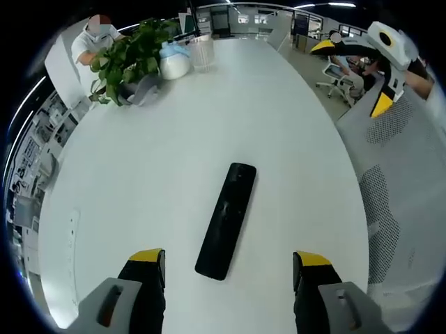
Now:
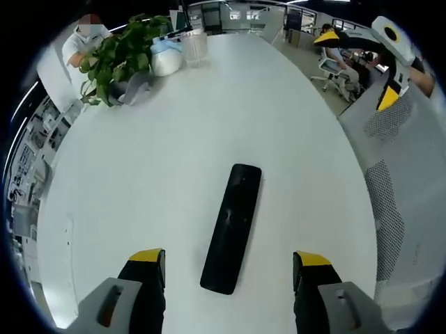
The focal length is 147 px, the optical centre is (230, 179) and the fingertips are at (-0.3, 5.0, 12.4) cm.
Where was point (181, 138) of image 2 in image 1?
[186, 138]
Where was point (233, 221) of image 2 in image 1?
[228, 212]
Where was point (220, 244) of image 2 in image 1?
[215, 237]
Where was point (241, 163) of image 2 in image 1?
[238, 162]
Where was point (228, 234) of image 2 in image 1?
[223, 225]
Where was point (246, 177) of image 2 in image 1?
[241, 174]
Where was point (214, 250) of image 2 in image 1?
[209, 241]
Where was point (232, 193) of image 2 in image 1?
[229, 188]
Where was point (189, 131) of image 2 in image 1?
[193, 132]
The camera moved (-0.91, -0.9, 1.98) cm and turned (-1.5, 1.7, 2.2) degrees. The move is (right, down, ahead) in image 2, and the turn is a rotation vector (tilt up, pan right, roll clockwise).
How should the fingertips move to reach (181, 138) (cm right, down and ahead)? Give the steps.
In image 1: (186, 138)
Lens distortion: small
Corrected for the turn = (186, 138) rotated by (1.5, -1.7, -2.2) degrees = (179, 135)
Disparity in y = 135 − 138 = -3 px, too small to triangulate
Depth by eye ≈ 23.0 cm
Right of the camera ≈ -8.1 cm
Down from the camera ≈ -6.9 cm
From the fingertips = (right, down, depth) − fingertips = (-8.1, -6.9, 23.0) − (-0.3, 5.0, 12.4) = (-7.8, -11.9, 10.6) cm
Between the fingers? no
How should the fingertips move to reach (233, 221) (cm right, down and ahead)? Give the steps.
In image 1: (228, 212)
Lens distortion: small
Corrected for the turn = (228, 212) rotated by (1.5, -1.7, -2.2) degrees = (225, 208)
Disparity in y = 208 − 221 = -13 px
Pixels from centre = 208 − 179 = 29 px
Depth = (focal length × move down − pixels from centre × move ahead) ÷ disparity = (147 × (-0.9) − 29 × 1.98) ÷ (-13) = (-132.3 − 57.42) ÷ (-13) = -189.72 ÷ (-13) = 14.6 cm
Right of the camera ≈ 0.3 cm
Down from the camera ≈ 4.3 cm
From the fingertips = (right, down, depth) − fingertips = (0.3, 4.3, 14.6) − (-0.3, 5.0, 12.4) = (0.6, -0.7, 2.2) cm
Between the fingers? no
